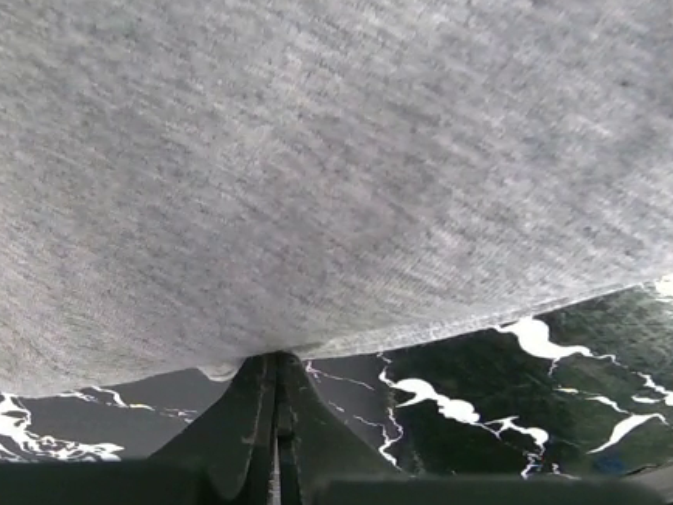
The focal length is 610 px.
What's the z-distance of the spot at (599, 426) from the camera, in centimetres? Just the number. 16.9
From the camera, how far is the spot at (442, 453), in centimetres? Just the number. 18.1
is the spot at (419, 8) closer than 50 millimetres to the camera Nope
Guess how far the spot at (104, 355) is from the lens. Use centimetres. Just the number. 14.1
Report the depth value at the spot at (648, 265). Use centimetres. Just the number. 12.0
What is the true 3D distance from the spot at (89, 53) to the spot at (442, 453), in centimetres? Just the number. 14.5
